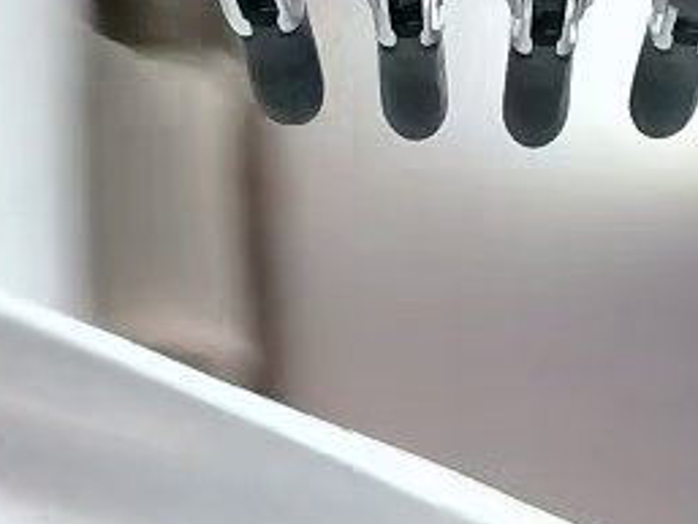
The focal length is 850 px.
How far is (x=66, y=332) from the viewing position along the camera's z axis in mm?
166

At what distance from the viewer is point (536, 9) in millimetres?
172

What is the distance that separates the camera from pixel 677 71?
143mm

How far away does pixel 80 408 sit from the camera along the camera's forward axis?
173mm
